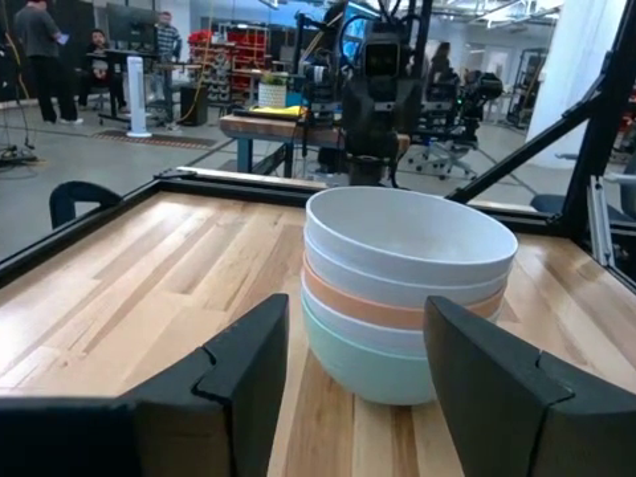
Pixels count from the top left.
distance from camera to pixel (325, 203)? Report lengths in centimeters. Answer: 34.1 cm
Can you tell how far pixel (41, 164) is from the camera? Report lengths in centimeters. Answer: 368.7 cm
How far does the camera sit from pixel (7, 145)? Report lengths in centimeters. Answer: 372.7 cm
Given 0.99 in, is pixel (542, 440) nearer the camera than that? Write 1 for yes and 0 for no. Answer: 0
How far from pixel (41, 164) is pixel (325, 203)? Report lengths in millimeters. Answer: 4143 mm
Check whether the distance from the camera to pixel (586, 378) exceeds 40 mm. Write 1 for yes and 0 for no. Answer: 1
